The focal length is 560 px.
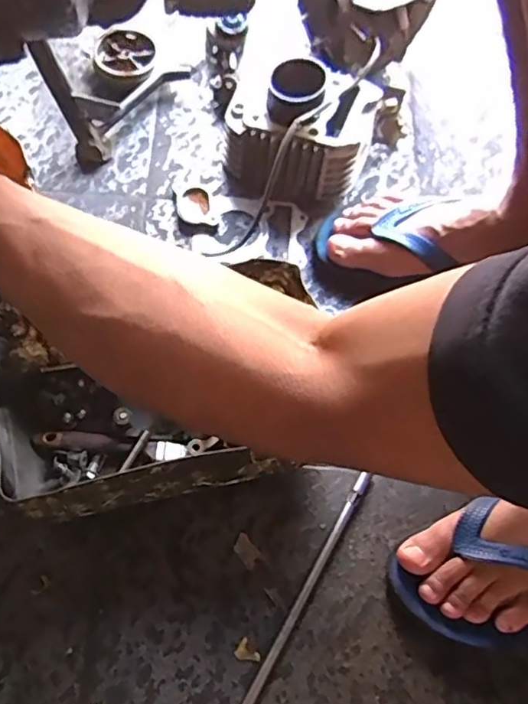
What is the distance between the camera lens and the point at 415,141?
740mm

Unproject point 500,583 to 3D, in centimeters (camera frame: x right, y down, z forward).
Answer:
(18.0, 18.3, 44.3)

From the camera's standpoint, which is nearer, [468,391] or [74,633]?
[468,391]

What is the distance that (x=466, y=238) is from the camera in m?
0.570

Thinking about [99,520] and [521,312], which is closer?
[521,312]

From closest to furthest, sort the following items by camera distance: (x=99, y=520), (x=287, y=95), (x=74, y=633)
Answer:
1. (x=74, y=633)
2. (x=99, y=520)
3. (x=287, y=95)

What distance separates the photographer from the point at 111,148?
2.224 ft

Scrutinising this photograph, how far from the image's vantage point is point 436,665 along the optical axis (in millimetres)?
444

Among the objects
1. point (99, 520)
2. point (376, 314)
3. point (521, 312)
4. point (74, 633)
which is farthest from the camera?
point (99, 520)

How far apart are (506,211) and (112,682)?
20.36 inches

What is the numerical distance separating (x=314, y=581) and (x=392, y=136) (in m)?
0.506

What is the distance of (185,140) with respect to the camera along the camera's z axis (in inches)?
27.52

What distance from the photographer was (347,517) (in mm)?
488

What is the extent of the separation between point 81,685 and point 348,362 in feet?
1.123

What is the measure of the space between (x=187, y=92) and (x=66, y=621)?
0.611 m

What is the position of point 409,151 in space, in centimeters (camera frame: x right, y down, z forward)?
(15.6, -21.4, 72.8)

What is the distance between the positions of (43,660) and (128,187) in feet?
1.626

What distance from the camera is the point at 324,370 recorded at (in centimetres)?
25.0

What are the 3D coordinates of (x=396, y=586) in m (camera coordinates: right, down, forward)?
(0.107, 0.194, 0.453)

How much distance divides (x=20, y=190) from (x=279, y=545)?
1.106 ft

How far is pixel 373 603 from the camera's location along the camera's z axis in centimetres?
46.2

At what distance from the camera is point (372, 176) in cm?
70.6

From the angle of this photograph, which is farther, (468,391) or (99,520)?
(99,520)
